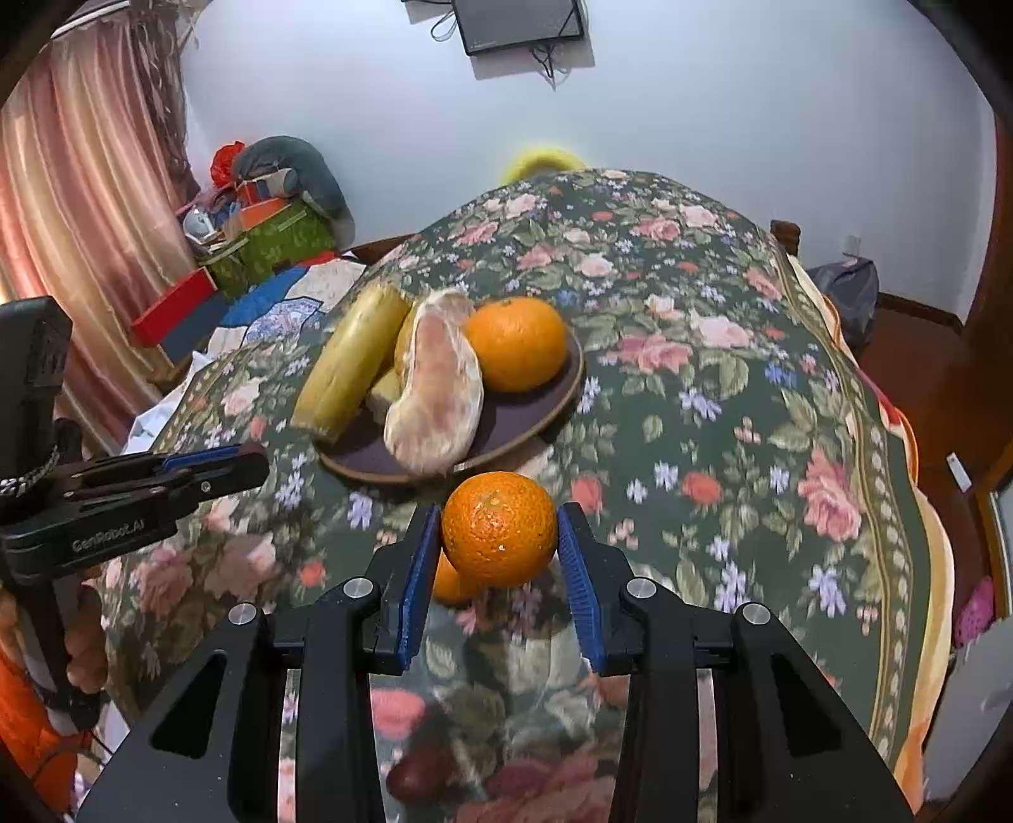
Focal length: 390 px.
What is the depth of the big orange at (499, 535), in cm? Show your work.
Physical span ≈ 3.6 cm
Endpoints: (499, 471), (499, 587)
Apparent span = 587 - 471 = 116 px
Depth = focal length * physical span / apparent span = 390 * 3.6 / 116 = 12.1 cm
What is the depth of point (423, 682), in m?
0.137
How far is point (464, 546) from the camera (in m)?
0.108
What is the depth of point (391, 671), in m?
0.061
